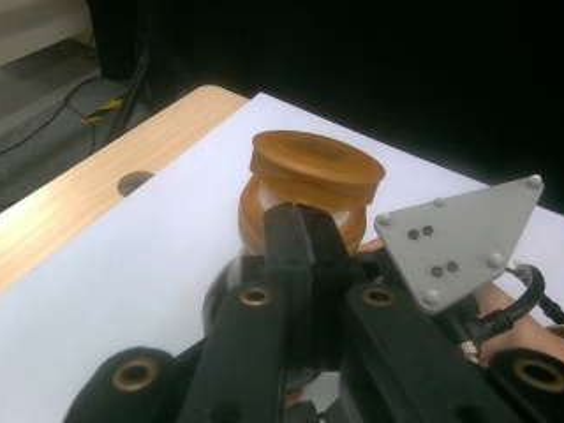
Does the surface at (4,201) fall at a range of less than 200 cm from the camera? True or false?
True.
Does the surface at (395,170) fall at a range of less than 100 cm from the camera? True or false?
True.
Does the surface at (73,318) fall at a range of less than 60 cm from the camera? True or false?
True.
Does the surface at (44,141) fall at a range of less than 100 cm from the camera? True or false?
False.
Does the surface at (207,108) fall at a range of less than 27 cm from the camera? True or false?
False.
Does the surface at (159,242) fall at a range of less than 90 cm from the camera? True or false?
True.
